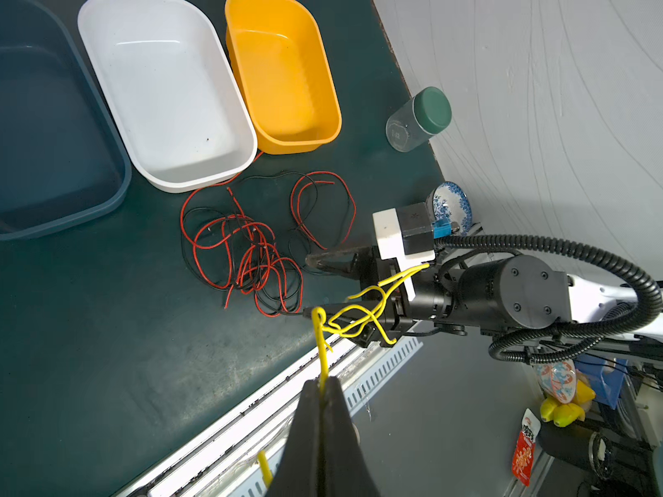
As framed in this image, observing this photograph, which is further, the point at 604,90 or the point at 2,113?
the point at 604,90

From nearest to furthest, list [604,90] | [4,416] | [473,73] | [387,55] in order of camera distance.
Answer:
[4,416] < [604,90] < [473,73] < [387,55]

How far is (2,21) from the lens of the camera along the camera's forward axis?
29.0cm

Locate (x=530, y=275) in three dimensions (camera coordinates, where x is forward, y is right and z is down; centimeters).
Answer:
(25.1, 17.1, 2.1)

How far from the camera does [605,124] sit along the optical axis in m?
0.493

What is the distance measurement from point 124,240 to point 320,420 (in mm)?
397

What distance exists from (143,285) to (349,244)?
337mm

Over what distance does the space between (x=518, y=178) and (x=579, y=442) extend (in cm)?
56.1

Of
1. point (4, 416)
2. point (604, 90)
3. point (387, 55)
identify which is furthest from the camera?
point (387, 55)

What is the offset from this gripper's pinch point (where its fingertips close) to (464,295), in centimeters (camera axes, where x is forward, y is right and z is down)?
(18.7, 13.6, -0.5)

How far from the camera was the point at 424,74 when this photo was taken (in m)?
0.686

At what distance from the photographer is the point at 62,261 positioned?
325 mm

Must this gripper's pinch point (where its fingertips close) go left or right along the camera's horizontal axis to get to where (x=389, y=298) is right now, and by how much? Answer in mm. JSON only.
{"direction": "right", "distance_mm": 62}

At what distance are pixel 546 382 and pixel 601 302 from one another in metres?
0.544

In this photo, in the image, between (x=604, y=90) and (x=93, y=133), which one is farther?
(x=604, y=90)

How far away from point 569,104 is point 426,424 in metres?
0.613

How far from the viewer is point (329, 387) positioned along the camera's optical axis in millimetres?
88

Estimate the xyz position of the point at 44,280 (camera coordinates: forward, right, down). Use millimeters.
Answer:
(314, -342, 35)

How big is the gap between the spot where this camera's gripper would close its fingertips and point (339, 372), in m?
0.422

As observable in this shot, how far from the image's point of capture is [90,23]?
1.046 feet

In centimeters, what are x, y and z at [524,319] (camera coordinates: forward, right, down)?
(24.0, 15.8, 5.4)

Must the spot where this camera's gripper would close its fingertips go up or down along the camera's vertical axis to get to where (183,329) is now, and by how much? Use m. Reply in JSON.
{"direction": "down", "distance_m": 0.057}

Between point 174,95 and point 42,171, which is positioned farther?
point 174,95

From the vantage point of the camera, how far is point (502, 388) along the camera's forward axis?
69.1 centimetres

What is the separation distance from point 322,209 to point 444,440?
0.494 meters

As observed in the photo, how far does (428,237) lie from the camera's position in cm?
22.8

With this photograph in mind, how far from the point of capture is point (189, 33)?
0.404 m
